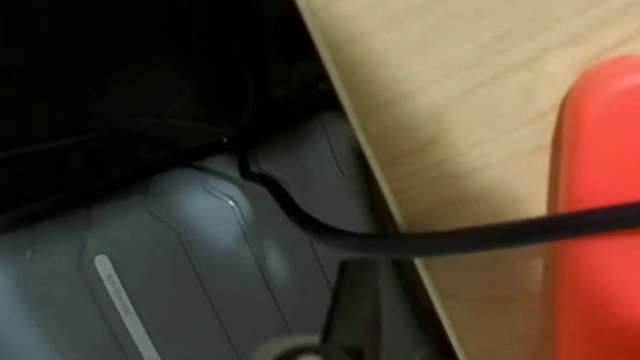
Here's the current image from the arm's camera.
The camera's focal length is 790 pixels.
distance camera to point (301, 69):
75.4 cm
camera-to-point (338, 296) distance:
13.9 cm
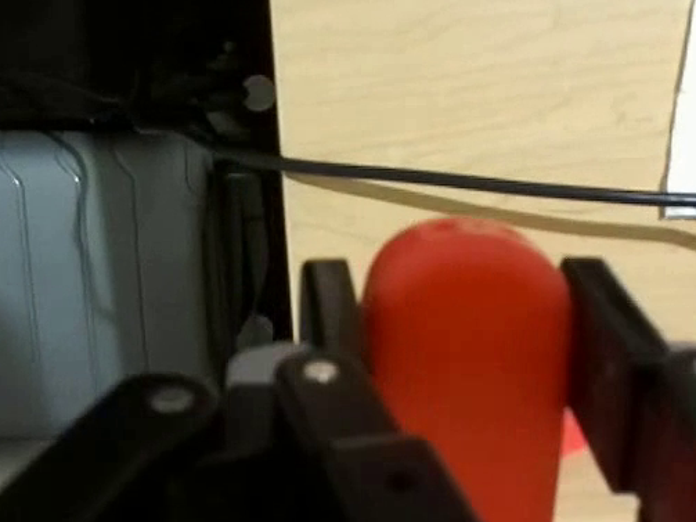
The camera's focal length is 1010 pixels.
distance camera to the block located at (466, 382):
15.9 cm
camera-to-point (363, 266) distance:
46.6 cm
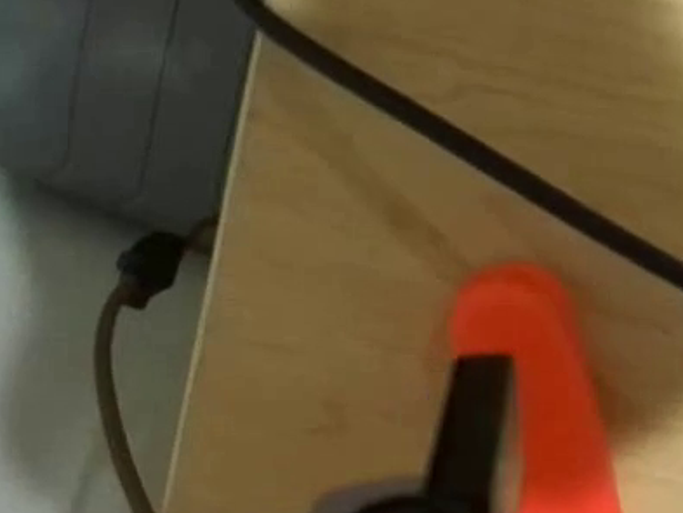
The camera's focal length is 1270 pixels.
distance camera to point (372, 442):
39.8 cm
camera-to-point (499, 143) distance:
34.3 cm
